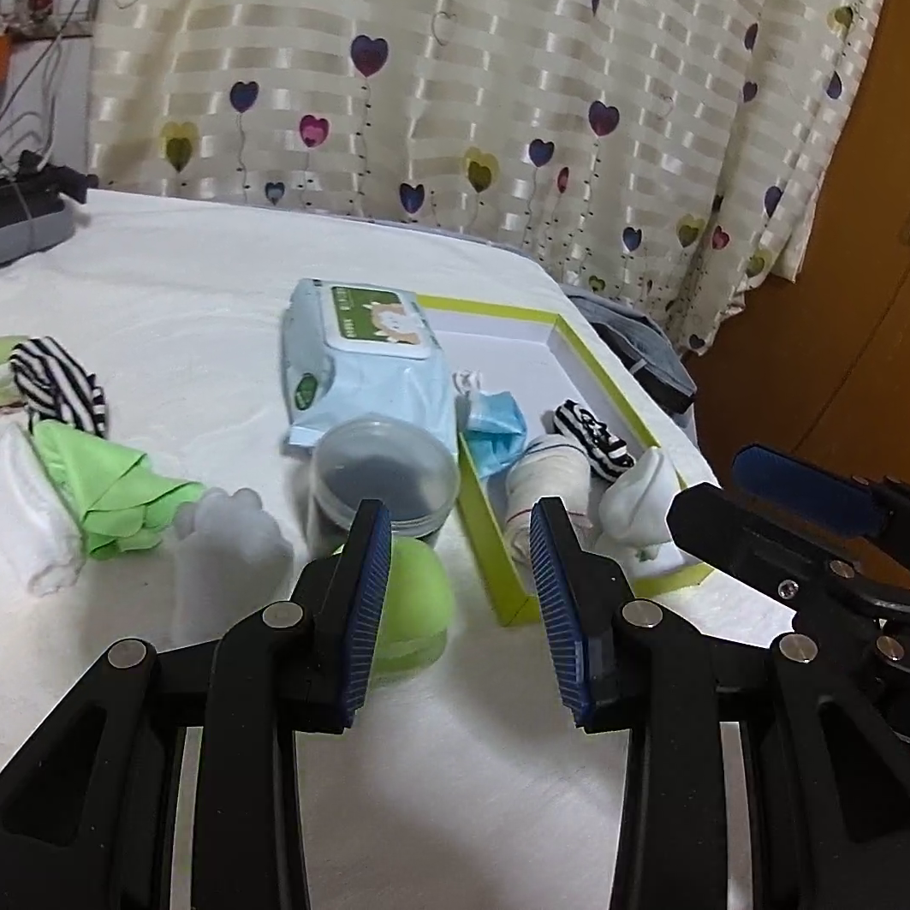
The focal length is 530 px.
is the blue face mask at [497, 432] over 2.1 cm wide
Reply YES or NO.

YES

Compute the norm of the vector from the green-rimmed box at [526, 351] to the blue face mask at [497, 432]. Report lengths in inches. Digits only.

7.5

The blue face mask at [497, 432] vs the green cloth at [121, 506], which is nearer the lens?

green cloth

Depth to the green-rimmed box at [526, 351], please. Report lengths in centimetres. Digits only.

48.3

